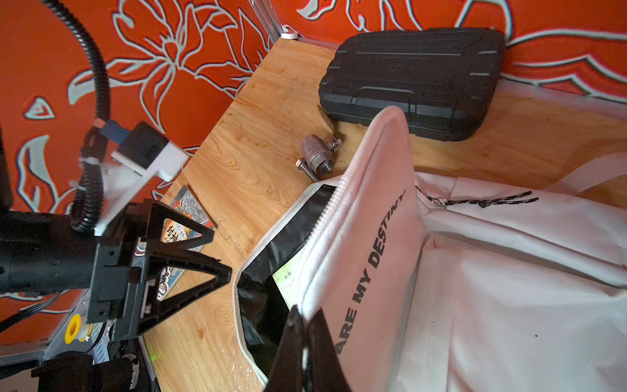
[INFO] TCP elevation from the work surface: 24 cm.
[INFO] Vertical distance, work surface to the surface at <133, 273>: 23 cm.
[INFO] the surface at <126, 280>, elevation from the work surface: 23 cm.
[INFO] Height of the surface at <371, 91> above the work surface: 7 cm.
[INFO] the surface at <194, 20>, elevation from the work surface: 15 cm.
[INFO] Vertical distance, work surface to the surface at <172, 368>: 0 cm.
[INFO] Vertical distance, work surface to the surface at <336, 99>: 6 cm.
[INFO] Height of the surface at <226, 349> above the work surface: 0 cm.
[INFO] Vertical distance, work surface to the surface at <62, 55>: 27 cm.
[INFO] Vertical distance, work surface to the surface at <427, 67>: 7 cm.
